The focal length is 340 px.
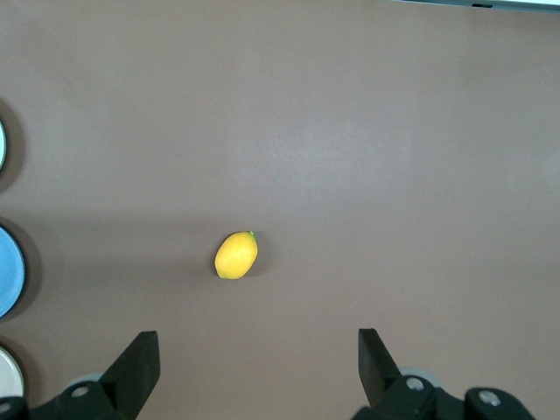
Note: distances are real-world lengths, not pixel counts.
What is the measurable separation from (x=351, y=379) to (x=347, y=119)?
0.491 m

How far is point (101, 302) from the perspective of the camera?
0.609 m

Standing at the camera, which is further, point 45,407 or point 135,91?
point 135,91

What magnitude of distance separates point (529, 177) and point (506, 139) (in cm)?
8.7

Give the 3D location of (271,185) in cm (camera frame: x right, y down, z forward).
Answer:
(-1.9, -4.6, 61.0)

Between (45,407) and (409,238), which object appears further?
(409,238)

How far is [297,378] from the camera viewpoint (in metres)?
0.642

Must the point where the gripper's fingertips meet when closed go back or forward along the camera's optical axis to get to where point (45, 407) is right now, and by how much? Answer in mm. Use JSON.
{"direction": "back", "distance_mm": 60}

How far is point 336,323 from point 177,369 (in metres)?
0.310

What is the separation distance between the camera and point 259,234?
0.616 metres

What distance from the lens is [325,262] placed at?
2.057ft

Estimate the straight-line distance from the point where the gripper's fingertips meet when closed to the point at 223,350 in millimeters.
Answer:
516

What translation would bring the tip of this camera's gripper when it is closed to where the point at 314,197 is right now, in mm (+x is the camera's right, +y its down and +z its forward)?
(69, -85, 452)

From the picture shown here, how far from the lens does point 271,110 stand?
0.599 metres

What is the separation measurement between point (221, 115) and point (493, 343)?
26.72 inches

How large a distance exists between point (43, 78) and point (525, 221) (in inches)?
35.86

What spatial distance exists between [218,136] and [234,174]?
0.073 meters

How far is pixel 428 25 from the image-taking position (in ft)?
1.976

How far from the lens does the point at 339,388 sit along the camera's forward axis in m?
0.649

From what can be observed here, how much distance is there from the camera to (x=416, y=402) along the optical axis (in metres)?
0.096

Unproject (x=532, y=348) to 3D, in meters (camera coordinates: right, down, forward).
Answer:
(0.496, 0.273, 0.665)

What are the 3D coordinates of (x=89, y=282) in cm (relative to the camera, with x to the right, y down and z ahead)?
(-34.6, 12.7, 60.5)

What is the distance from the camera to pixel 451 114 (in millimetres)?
618

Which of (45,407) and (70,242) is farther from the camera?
(70,242)

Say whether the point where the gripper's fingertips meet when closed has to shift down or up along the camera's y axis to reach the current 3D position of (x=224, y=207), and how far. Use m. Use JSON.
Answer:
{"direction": "up", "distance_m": 0.066}
